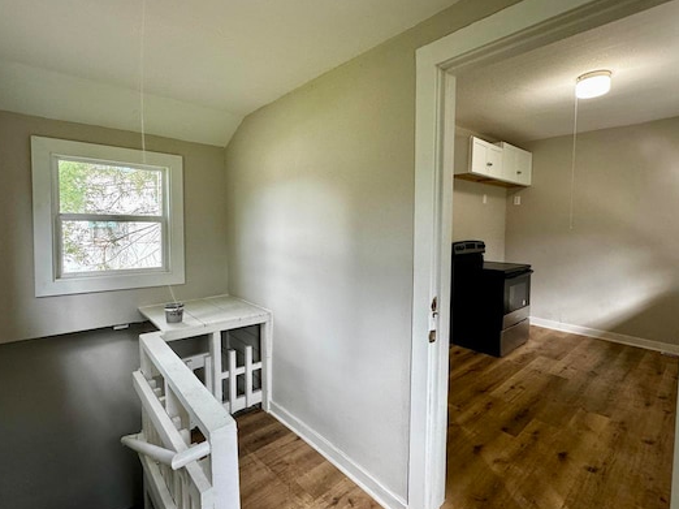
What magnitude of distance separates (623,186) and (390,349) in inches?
133

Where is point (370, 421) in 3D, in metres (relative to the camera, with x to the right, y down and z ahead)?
(0.15, 0.82, 1.63)

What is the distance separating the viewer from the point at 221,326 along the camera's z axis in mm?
2098

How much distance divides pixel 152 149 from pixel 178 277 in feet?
3.38

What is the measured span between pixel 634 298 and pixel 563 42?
285cm

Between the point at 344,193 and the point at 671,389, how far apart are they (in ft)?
9.42

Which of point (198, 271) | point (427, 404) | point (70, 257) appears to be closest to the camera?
point (427, 404)

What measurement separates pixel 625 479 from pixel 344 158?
2.11 m

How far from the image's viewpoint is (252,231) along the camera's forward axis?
8.16ft

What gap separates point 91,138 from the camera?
2242 millimetres

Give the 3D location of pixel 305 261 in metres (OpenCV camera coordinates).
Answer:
(-0.21, 0.04, 1.98)

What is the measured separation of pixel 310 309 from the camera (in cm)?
197

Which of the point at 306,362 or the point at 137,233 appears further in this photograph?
the point at 137,233

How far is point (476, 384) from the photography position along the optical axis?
8.39ft

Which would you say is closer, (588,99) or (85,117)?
(85,117)

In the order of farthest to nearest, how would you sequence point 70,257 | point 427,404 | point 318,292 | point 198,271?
point 198,271 → point 70,257 → point 318,292 → point 427,404

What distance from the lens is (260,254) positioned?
2.42 metres

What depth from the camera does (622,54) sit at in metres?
1.83

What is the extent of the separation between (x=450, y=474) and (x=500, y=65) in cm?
234

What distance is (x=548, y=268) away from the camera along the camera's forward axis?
3.85 metres

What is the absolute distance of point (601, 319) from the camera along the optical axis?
11.5ft

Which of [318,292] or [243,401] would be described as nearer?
[318,292]

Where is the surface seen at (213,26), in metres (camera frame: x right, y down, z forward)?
(-0.54, -0.98, 1.36)
